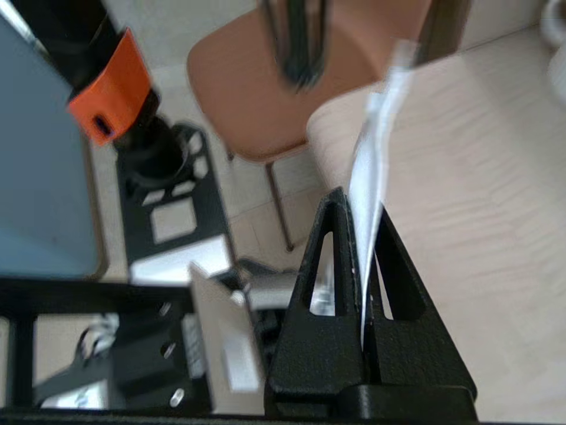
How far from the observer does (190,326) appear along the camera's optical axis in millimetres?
274

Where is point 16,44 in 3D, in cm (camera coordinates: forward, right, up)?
(111.9, -73.8, 46.7)

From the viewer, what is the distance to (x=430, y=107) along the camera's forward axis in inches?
15.73

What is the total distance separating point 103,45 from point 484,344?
17.37 inches

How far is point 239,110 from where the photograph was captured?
878 millimetres

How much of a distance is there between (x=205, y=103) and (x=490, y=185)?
721 mm

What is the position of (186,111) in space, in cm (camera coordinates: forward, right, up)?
(135.7, -33.3, 35.1)

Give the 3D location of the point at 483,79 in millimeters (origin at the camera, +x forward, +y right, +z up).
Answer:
(400, 221, 147)

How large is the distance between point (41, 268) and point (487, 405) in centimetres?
117.2

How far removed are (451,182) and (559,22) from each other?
203 millimetres

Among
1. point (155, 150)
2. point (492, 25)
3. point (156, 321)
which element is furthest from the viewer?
point (155, 150)

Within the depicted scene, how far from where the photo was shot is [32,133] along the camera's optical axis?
1.08 meters

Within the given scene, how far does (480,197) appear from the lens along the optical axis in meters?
0.35

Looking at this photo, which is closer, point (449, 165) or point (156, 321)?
point (156, 321)

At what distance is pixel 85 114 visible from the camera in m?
0.42

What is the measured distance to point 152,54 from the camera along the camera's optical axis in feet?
4.70

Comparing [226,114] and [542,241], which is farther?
[226,114]

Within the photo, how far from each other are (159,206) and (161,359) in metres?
0.37

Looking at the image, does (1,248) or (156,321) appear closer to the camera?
(156,321)

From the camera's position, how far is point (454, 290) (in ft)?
1.06

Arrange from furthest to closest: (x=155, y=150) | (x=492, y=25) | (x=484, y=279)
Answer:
(x=155, y=150)
(x=492, y=25)
(x=484, y=279)

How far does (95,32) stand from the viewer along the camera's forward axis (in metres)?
0.37

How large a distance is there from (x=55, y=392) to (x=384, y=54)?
0.78m
